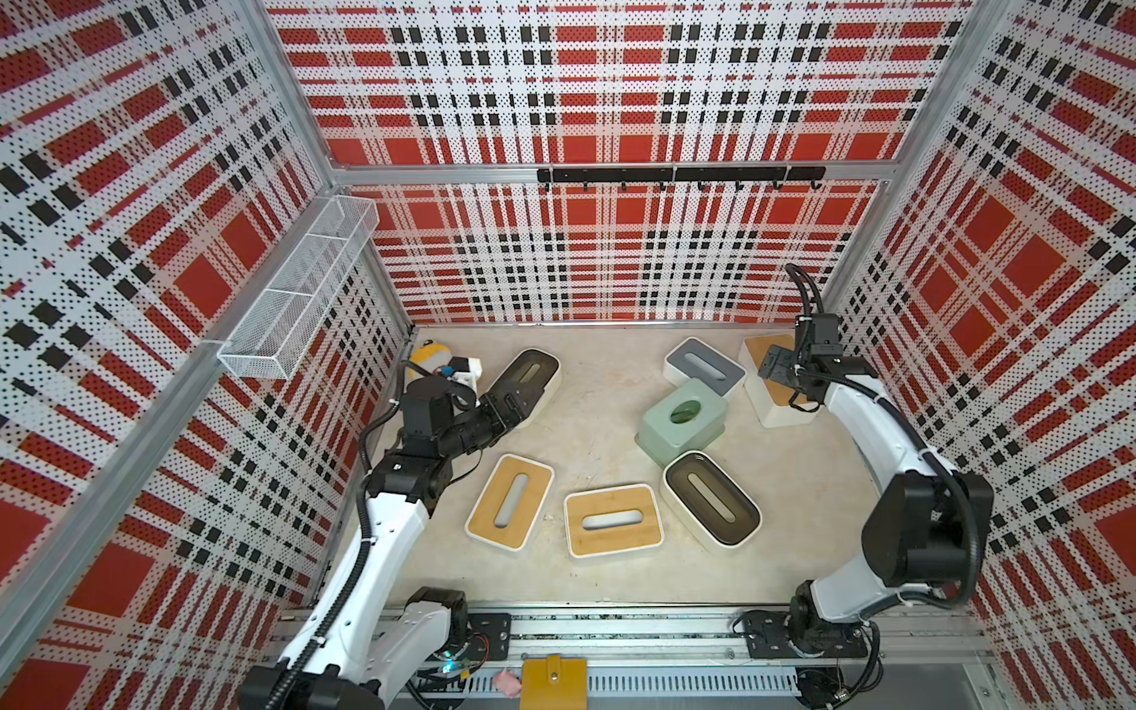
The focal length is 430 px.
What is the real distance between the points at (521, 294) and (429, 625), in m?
0.839
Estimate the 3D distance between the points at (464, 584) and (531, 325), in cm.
71.1
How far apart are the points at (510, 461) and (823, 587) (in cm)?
59.1
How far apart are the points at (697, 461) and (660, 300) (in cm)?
52.4
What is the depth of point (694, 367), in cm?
109.4
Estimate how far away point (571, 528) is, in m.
0.816
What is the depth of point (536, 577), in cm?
81.9
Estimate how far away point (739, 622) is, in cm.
75.1
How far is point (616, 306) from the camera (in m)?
1.268
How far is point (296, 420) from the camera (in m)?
0.827
